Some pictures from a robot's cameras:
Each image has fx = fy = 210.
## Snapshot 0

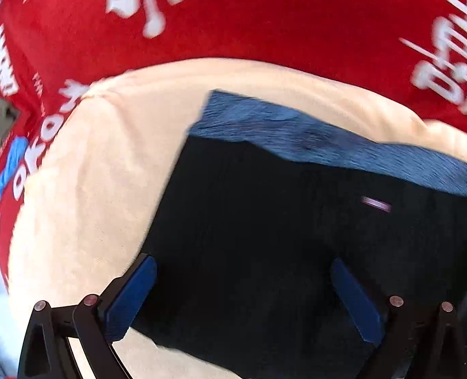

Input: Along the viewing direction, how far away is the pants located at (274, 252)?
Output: approximately 12.6 centimeters
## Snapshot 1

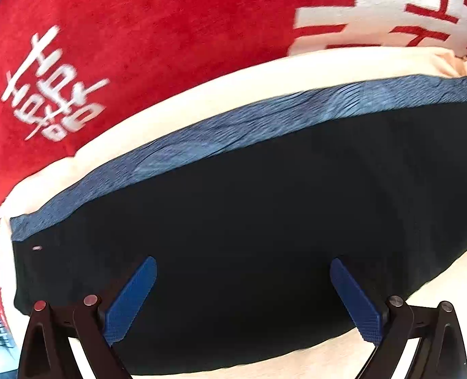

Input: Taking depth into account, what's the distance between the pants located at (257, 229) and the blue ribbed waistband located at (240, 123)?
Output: approximately 8.5 centimeters
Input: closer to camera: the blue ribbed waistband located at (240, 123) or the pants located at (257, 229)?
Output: the pants
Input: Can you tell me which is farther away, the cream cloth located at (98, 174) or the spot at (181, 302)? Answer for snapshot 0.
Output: the cream cloth located at (98, 174)
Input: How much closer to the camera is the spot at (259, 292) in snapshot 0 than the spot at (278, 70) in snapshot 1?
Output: 4.8 centimeters
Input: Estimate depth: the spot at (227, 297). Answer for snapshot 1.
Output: approximately 13.1 centimeters
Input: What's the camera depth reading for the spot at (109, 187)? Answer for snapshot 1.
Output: approximately 19.3 centimeters
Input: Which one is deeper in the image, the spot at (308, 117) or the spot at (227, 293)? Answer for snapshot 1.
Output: the spot at (308, 117)
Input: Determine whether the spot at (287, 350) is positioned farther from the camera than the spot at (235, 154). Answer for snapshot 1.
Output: nope
